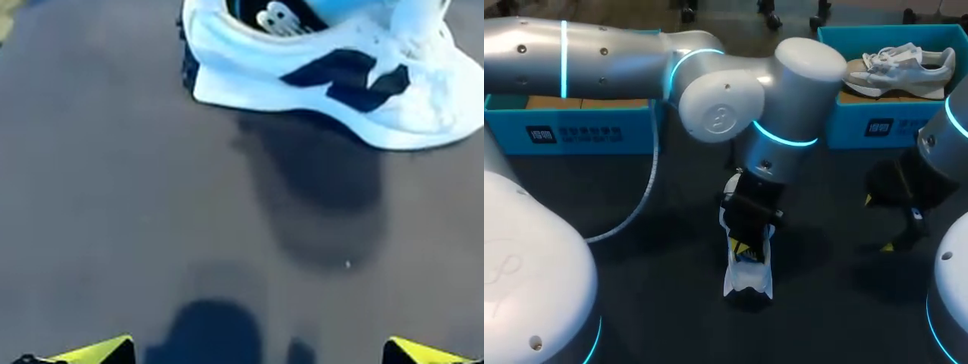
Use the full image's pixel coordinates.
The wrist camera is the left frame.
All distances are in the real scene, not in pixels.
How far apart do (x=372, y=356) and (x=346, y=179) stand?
0.146m

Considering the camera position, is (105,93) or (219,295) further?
(105,93)

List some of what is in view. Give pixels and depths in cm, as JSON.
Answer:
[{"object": "sneaker", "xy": [346, 76], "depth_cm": 23.7}]

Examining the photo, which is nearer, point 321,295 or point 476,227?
point 321,295

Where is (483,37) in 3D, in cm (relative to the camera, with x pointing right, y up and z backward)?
(31.3, 20.3, -35.2)

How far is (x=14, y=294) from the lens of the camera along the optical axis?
0.239 metres

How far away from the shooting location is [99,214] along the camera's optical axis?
264 millimetres

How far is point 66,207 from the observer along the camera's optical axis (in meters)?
0.264

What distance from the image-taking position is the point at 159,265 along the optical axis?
25.3 cm

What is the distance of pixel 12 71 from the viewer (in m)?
0.308

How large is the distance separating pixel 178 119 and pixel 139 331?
175mm

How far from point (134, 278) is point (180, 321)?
48mm

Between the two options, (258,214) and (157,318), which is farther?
(258,214)

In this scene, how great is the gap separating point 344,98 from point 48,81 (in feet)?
0.920

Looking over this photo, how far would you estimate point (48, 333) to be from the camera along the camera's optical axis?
231 millimetres

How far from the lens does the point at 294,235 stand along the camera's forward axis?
0.263m

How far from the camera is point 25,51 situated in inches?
12.45

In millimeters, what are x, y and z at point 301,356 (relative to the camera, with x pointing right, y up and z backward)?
(44, -130, -234)
